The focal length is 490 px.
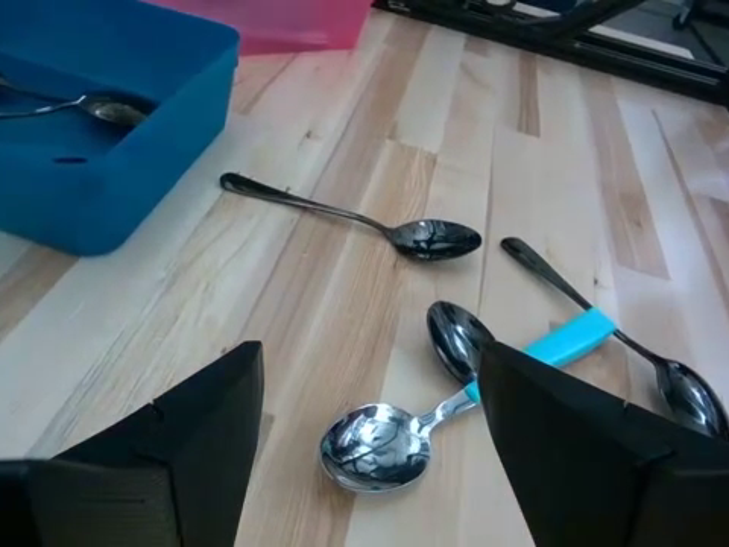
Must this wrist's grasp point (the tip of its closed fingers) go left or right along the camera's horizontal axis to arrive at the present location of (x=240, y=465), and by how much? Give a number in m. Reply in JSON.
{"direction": "left", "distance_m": 0.024}

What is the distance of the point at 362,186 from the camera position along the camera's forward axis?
35.5cm

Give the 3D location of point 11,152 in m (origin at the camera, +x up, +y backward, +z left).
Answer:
(0.053, -0.204, 0.156)

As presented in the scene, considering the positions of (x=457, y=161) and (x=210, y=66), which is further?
(x=457, y=161)

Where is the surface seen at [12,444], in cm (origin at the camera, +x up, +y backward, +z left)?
(-6.9, -18.5, 14.2)

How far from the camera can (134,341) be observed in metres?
0.229

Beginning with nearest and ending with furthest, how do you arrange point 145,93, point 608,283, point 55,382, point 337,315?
point 55,382 < point 337,315 < point 608,283 < point 145,93

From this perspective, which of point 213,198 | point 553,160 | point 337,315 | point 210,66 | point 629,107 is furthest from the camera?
point 629,107

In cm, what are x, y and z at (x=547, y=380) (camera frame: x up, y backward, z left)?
(-1.8, -8.6, -3.1)

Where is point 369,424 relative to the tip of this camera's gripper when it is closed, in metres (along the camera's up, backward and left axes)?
(-0.045, -0.101, 0.000)

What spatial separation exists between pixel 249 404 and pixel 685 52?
0.769 m

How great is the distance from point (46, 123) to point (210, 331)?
0.689ft

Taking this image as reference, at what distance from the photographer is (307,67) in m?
0.464

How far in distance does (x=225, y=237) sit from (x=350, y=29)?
1.009 feet

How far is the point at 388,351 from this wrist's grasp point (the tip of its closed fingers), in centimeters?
15.1

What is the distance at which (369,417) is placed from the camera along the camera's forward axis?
0.703 ft

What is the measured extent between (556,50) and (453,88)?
8.05 inches

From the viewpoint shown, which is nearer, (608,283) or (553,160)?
(608,283)

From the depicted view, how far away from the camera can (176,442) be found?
0.061 metres

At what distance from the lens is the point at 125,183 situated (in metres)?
0.240

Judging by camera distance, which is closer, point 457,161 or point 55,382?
point 55,382

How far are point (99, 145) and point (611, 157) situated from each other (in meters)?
0.431

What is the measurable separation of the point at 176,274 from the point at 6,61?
0.263m

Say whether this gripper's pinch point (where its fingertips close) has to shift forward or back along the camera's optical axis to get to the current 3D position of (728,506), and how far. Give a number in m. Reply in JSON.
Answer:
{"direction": "back", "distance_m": 0.059}

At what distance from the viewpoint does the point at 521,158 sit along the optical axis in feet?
1.413

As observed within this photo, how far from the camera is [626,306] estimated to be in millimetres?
326

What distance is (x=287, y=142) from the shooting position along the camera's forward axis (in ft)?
1.225
